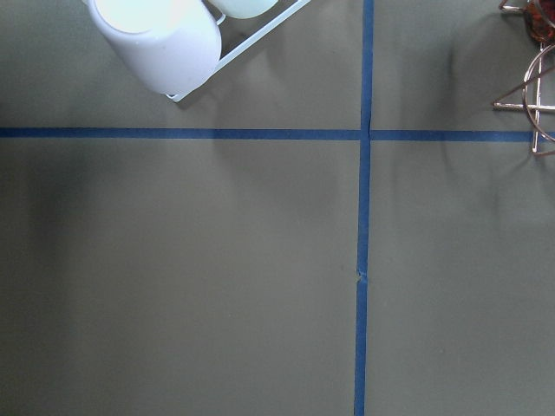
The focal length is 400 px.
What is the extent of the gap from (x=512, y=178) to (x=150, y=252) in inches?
13.82

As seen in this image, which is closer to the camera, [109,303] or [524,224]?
[524,224]

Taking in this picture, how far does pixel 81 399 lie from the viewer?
1.324ft

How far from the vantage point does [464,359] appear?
380 millimetres

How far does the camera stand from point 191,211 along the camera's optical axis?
0.393 m

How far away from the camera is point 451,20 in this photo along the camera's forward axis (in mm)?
374

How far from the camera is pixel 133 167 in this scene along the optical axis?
15.57 inches

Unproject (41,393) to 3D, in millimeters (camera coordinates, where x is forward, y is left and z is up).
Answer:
(406, 240, -185)

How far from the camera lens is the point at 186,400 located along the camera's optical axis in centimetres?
39.7

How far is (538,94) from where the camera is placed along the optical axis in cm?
37.0

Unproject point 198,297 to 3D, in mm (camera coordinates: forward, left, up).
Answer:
(394, 78, -85)

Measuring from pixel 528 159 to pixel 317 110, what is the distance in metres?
0.200

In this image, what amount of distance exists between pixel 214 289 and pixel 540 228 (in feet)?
1.023

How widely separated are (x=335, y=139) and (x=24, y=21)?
33.0 centimetres

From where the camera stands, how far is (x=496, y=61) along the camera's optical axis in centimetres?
37.2

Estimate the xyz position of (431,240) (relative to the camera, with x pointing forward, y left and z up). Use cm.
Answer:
(37.9, -14.4, -2.8)

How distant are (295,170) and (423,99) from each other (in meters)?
0.137

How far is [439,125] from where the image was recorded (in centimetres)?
37.7

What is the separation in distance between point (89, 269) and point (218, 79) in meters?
0.226

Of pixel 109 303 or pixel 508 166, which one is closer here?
pixel 508 166
